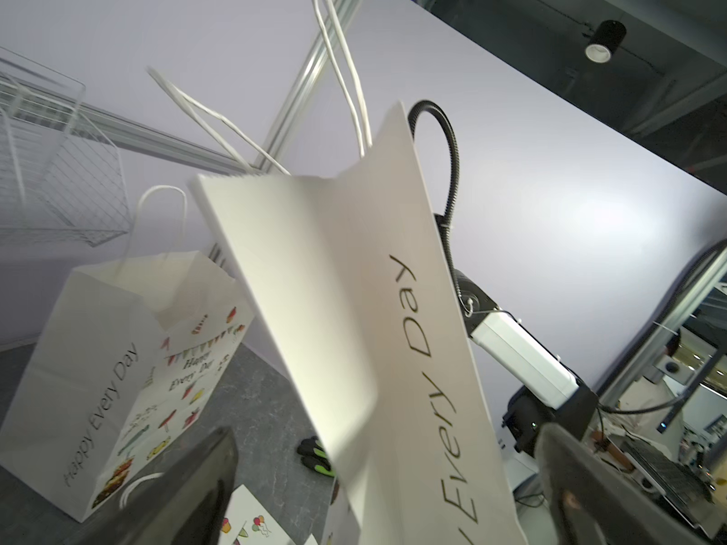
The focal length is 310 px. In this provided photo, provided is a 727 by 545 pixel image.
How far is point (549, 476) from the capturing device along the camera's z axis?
0.080 meters

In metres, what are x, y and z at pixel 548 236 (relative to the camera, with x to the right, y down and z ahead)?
(0.441, -0.081, 0.703)

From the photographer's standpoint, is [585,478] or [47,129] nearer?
[585,478]

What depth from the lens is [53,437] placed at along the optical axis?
397 millimetres

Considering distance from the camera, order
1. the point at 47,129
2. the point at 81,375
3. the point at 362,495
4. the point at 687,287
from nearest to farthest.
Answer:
the point at 362,495
the point at 81,375
the point at 47,129
the point at 687,287

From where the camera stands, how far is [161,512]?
7.1 cm

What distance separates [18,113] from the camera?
0.385 meters

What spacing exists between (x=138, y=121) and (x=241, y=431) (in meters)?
0.557

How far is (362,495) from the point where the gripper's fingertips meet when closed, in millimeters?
32

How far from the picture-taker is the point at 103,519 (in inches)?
16.37

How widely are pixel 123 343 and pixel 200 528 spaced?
37.2 centimetres

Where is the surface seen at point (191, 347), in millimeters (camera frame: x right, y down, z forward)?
(-232, 95, 431)

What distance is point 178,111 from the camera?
0.574m

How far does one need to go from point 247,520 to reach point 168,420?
19.3cm

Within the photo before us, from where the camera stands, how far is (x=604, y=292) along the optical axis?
68.5 centimetres

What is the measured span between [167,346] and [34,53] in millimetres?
362

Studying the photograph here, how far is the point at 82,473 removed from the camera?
393 millimetres

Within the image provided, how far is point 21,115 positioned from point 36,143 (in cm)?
3.8

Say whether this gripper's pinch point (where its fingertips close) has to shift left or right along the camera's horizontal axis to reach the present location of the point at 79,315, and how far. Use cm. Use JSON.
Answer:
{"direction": "left", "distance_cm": 33.0}

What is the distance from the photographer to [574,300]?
70.1 cm

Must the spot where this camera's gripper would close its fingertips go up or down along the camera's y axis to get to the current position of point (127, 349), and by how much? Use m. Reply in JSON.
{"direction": "down", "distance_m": 0.034}

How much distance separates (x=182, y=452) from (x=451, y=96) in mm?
881

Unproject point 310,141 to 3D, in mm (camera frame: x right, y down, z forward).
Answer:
(-140, -328, 825)

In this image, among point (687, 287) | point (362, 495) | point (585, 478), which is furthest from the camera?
point (687, 287)

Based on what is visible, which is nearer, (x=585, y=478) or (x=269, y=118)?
(x=585, y=478)

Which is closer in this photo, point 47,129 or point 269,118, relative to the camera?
point 47,129

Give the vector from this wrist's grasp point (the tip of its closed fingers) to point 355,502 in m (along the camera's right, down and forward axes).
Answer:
(-0.008, 0.027, 0.014)
